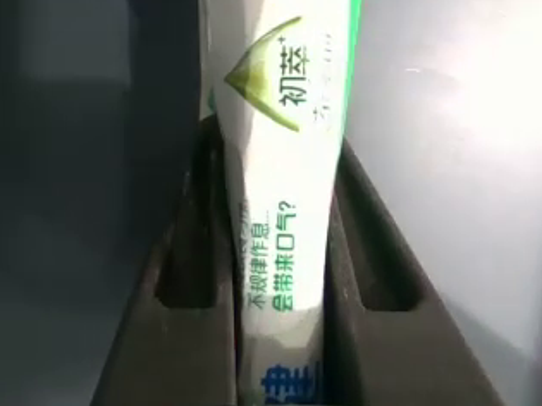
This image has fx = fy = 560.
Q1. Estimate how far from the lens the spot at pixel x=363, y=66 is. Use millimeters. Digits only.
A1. 142

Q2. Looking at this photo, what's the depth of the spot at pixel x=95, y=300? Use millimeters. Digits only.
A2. 157

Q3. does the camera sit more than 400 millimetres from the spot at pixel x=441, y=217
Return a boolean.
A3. False

